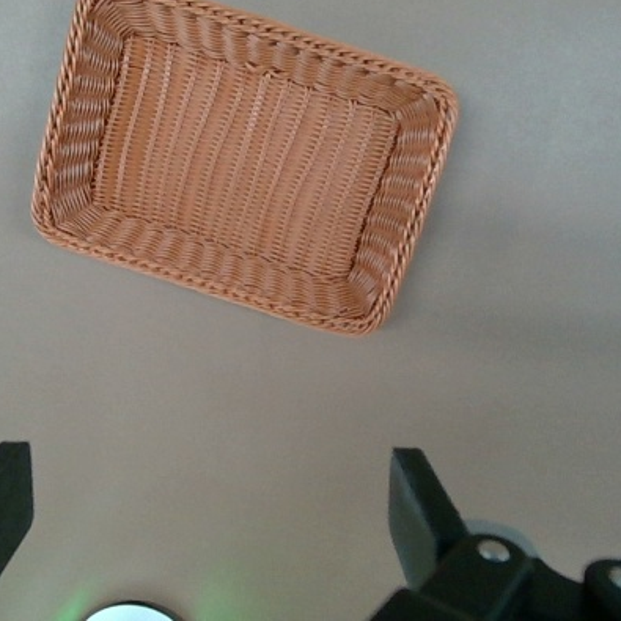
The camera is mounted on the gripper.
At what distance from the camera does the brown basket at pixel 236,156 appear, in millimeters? 602 mm.
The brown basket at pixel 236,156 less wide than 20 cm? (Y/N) N.
